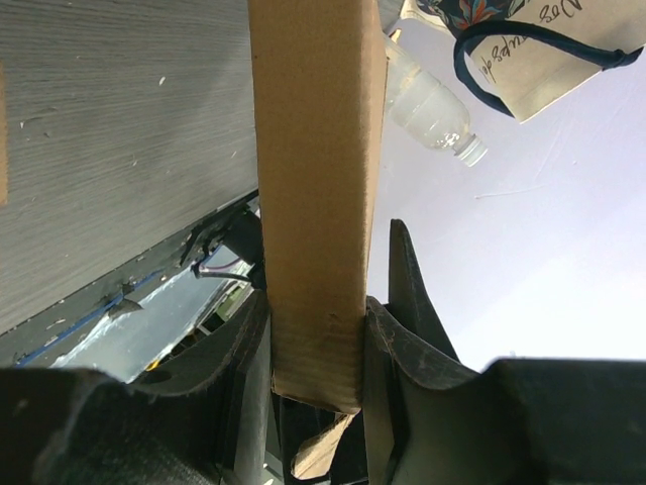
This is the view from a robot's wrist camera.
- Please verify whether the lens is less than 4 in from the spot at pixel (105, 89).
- no
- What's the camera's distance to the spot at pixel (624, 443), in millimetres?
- Along the camera's viewing axis, the spot at pixel (624, 443) is 30 mm out.
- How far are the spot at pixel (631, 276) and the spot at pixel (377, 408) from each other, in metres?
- The direct distance between the spot at pixel (631, 276) and the spot at pixel (377, 408) works out to 0.822 m.
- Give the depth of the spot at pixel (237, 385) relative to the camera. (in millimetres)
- The distance between the lens and the spot at pixel (237, 385) is 84 mm.
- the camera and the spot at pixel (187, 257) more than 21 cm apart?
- yes
